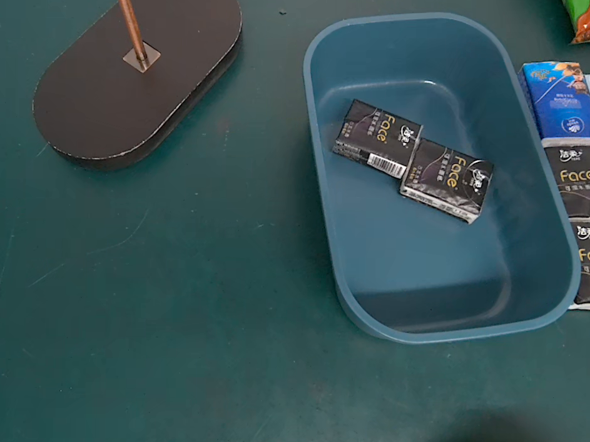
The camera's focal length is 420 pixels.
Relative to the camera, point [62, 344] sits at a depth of 30 centimeters.
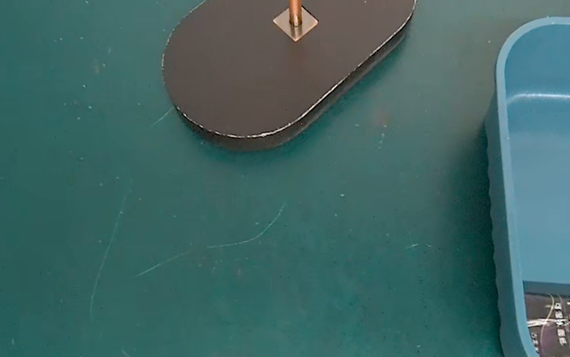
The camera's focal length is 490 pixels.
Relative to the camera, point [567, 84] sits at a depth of 35 centimeters.
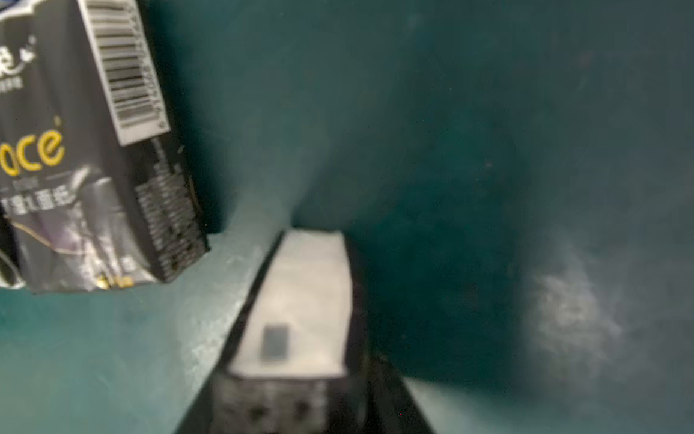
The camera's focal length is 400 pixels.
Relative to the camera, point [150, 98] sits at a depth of 9 centimeters.
